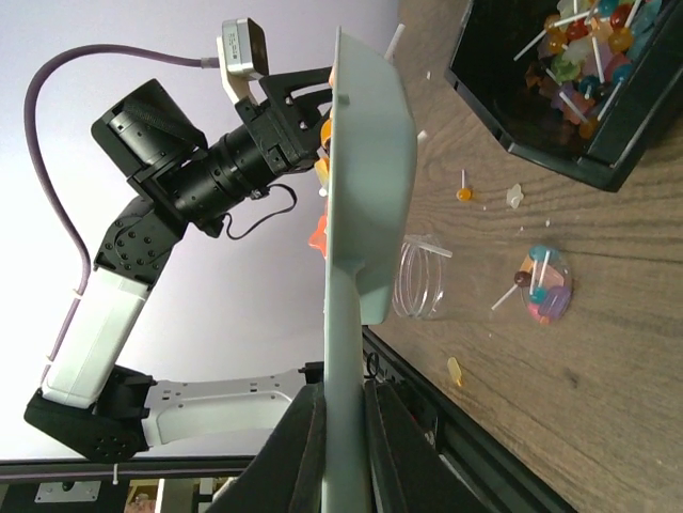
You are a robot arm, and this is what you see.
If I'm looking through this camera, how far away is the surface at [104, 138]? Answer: 34.5 centimetres.
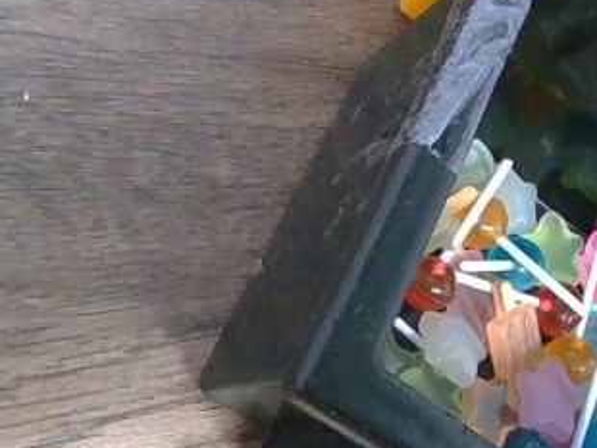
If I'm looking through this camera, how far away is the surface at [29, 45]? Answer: 17.4 centimetres.
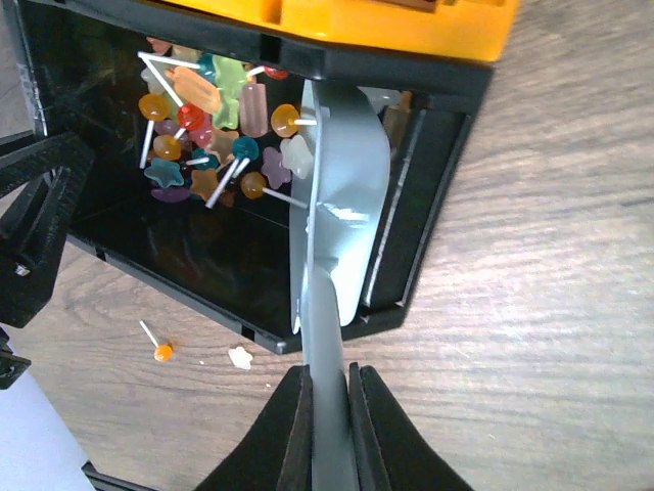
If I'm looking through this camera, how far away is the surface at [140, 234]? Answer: 21.1 centimetres.
